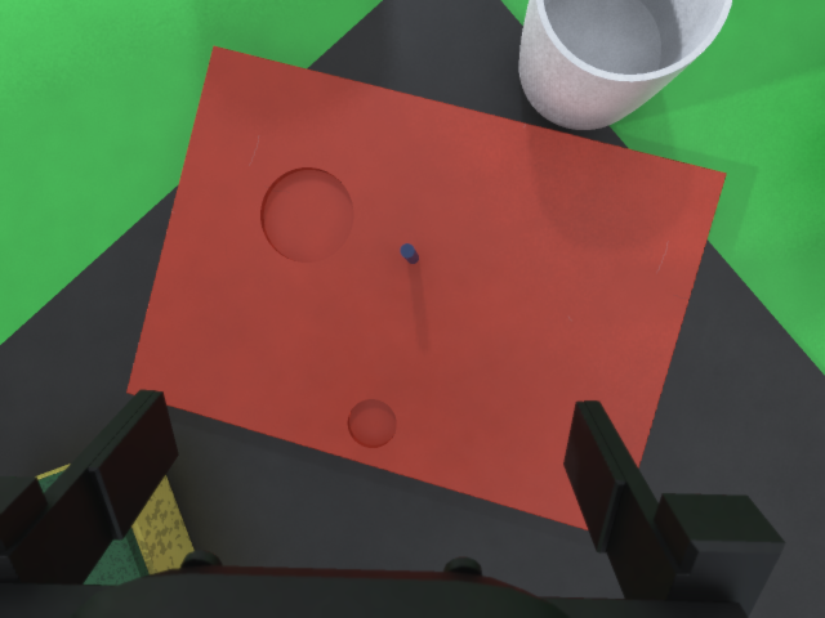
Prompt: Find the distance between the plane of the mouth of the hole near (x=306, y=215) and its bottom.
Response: 0.3cm

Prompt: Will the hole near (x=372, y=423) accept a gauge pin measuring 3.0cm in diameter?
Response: no

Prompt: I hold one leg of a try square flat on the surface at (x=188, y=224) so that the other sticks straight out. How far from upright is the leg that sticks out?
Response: 0 deg

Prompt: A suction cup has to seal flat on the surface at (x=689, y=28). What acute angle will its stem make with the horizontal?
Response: 2 deg

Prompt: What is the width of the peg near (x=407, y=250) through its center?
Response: 0.5cm

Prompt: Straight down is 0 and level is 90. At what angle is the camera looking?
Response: 4 deg

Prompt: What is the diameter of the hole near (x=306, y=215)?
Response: 3.7cm

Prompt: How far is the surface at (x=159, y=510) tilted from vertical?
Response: 0 deg

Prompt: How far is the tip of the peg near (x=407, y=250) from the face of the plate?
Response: 2.7cm

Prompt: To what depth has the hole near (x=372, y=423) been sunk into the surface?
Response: 0.4cm

